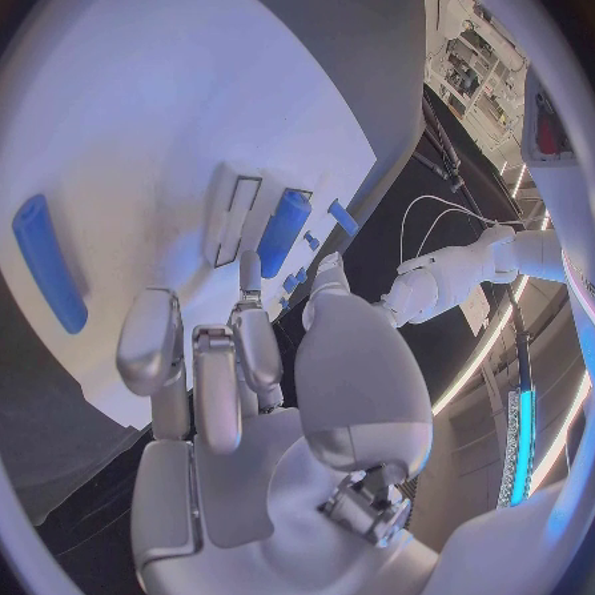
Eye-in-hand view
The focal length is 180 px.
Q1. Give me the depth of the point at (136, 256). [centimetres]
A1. 6.7 cm

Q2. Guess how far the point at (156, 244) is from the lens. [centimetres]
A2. 7.4 cm

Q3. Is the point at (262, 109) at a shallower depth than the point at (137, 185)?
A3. No

